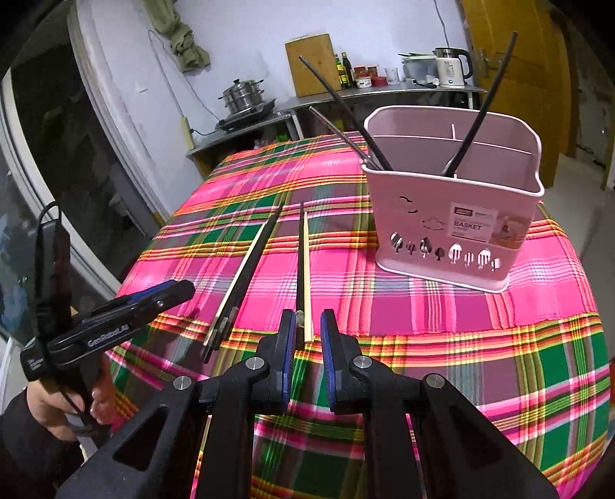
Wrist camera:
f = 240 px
[request] What's the camera depth reading for the spot at pixel 485,349? Give it in centimetres.
[reply] 13.9cm.
[request] How much deeper does the spot at pixel 226,93 sit in the image than the spot at pixel 314,230? Give it in centimetres.
[reply] 83.7cm.
[request] I want the one farther from the camera, the spot at pixel 303,90 or the spot at pixel 154,424.
[reply] The spot at pixel 303,90.
[request] Along the viewing direction, how far away is the spot at pixel 482,392? Give it in centimetres.
[reply] 11.8cm.
[request] What's the distance between the spot at pixel 485,349 and the spot at pixel 226,93? Give it in centimetres.
[reply] 160.7cm.
[request] I'd like to know the distance between the spot at pixel 314,230 and the spot at pixel 303,90. Give it in centimetres.
[reply] 148.8cm.
[request] Distance of the spot at pixel 218,83 from the lens? Give it in centimetres.
[reply] 132.1cm.
